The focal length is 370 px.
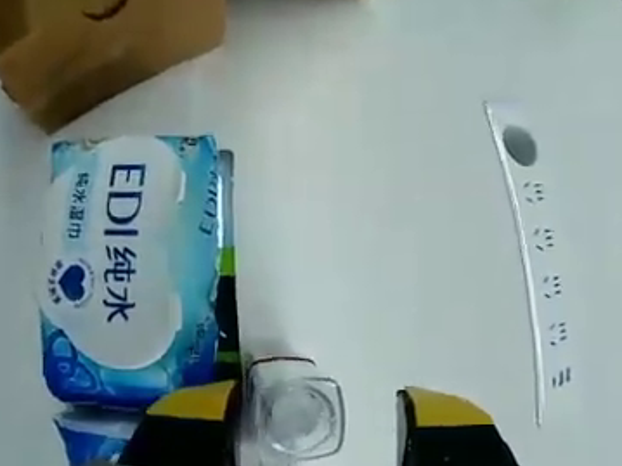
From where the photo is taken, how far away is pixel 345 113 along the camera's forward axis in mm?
258

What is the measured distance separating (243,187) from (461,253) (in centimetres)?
16.2

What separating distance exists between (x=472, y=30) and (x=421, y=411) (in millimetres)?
365

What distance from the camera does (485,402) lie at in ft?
0.770

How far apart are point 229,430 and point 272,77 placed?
0.239 meters

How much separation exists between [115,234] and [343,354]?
15.3cm

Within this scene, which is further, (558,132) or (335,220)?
(558,132)

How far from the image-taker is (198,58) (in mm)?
245

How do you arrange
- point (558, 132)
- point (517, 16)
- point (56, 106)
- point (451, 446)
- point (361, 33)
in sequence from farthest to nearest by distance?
point (517, 16)
point (558, 132)
point (361, 33)
point (56, 106)
point (451, 446)

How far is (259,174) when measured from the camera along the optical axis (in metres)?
0.237

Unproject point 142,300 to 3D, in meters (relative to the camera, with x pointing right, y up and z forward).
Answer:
(-0.072, -0.029, 0.144)

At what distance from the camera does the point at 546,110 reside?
1.012ft

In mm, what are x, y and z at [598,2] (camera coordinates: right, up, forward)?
(549, 436, 430)

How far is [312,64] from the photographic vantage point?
0.262 meters

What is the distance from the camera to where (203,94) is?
0.240 metres

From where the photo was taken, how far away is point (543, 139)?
0.976 ft

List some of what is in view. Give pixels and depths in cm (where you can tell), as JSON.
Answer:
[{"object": "socket strip", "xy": [537, 278], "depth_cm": 26.4}, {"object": "clear bottle", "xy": [291, 418]}]

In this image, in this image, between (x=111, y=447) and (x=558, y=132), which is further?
(x=558, y=132)
